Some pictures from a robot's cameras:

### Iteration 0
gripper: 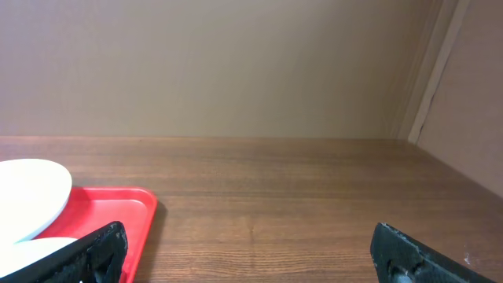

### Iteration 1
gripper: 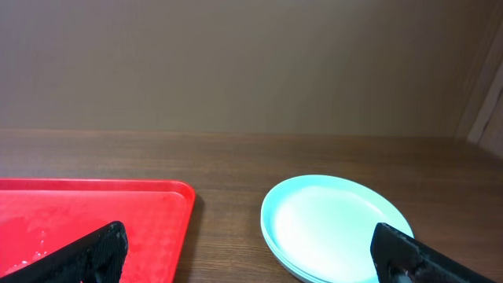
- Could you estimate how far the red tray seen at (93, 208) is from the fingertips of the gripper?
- roughly 36.4 cm
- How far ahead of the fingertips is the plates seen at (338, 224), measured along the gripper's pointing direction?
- Looks like 19.6 cm.
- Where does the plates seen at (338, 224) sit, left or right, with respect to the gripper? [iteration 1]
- The plates seen at (338, 224)? right.
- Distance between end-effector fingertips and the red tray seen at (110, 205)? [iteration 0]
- 35.0 cm in a straight line.
